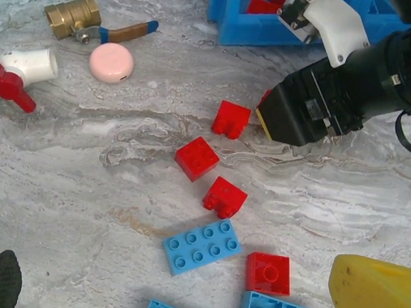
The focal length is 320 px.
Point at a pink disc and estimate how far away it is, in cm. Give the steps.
Location: (111, 62)
Endpoints: (89, 62), (133, 62)
Size in pixels = 133 - 89 = 44 px
Actual size ≈ 4.8 cm
Depth = focal length × actual size / size in pixels = 320 × 4.8 / 44 = 34.9 cm
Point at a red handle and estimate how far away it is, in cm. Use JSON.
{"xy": [9, 89], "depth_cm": 30.1}
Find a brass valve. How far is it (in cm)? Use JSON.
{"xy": [72, 16], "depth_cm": 35.9}
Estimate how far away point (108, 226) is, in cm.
29.6
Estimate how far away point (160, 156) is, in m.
0.331
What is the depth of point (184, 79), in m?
0.374
